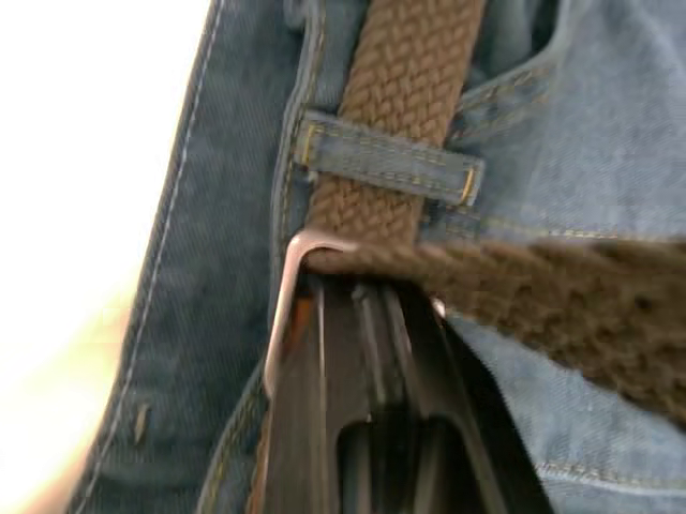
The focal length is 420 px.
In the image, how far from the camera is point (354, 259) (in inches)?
3.52

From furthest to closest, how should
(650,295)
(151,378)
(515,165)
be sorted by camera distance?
(515,165) > (151,378) > (650,295)

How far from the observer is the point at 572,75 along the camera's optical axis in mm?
132

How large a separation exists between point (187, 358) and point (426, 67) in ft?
0.302

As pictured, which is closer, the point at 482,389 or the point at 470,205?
the point at 482,389

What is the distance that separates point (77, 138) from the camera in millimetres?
110

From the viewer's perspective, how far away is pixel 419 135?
10.5cm

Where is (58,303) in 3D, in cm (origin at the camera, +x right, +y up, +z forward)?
(-7.1, -1.3, 10.7)

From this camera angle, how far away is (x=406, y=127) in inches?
4.10

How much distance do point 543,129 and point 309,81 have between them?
0.241 ft

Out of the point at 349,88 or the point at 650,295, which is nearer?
the point at 650,295

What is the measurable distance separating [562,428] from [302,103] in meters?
0.117

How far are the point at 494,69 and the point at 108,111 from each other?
0.351ft

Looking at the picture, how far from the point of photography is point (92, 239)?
4.31 inches

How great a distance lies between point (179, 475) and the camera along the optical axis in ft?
0.332

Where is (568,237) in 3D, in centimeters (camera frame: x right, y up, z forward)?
(7.0, 0.5, 12.9)

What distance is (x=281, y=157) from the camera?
10.5 cm

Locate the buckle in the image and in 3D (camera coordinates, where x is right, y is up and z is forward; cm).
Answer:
[287, 278], at (-1.2, -0.6, 9.4)
